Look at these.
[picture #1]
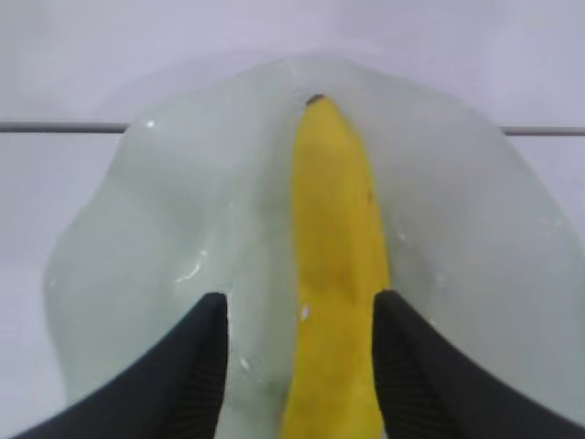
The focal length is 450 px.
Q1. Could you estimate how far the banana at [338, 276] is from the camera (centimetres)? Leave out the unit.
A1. 18.7

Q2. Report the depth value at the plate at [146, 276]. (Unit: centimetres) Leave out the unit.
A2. 22.2

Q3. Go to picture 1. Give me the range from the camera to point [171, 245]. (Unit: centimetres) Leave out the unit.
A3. 22.4

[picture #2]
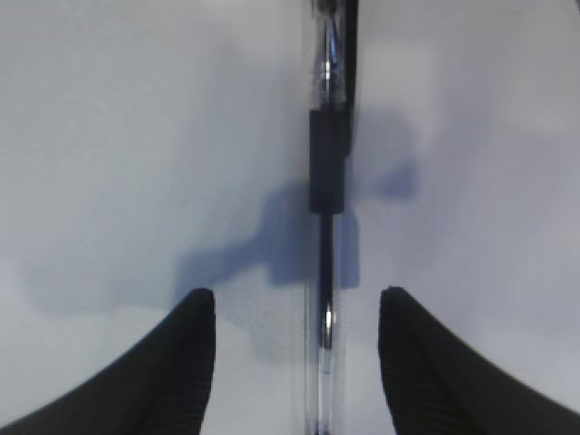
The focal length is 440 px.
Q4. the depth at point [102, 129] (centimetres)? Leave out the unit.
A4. 12.2

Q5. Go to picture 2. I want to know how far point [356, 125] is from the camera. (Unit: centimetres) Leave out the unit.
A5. 13.2

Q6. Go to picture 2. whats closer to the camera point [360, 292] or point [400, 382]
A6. point [400, 382]

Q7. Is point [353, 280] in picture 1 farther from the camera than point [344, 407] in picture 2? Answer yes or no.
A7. Yes

